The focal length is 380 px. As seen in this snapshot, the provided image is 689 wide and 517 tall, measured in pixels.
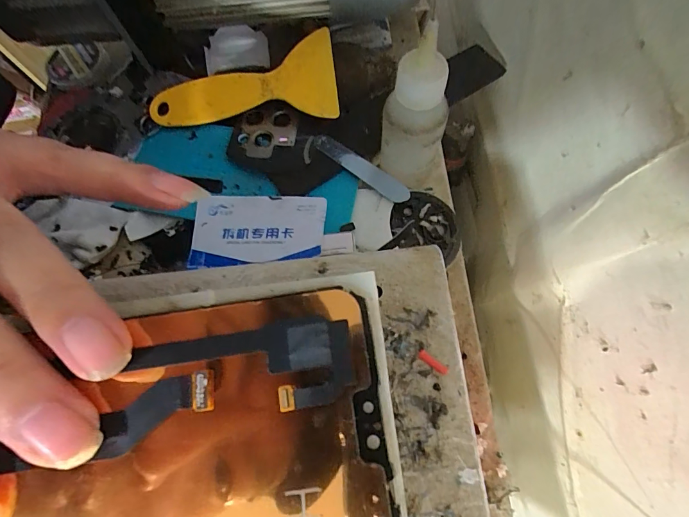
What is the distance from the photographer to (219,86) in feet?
0.866

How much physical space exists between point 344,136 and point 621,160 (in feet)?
0.509

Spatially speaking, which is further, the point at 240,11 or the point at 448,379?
the point at 240,11

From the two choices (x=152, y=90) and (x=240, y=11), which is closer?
(x=240, y=11)

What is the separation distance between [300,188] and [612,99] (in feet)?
0.575

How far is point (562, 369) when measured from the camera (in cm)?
24.9

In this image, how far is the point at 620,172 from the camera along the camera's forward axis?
187 millimetres

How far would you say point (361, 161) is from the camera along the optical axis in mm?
253

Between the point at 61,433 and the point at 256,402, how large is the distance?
14.7 centimetres

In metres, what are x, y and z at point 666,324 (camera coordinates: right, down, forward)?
(0.141, 0.029, 0.169)

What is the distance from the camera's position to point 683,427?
0.165 metres

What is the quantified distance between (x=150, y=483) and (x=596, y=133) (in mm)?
295

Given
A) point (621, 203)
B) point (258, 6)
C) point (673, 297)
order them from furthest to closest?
point (258, 6)
point (621, 203)
point (673, 297)

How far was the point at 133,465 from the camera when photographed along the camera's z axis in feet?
0.622

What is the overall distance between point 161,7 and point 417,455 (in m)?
0.282

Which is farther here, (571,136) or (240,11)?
(240,11)

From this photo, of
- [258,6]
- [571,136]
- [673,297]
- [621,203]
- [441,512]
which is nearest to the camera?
[441,512]

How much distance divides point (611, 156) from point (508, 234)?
0.119 metres

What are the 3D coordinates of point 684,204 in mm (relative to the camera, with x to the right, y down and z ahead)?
(136, -21, 153)

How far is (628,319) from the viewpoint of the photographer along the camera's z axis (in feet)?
0.626

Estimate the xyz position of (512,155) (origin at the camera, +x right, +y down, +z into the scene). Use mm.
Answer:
(131, -80, 300)

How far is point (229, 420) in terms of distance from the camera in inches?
8.97

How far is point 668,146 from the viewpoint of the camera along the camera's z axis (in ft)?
0.527
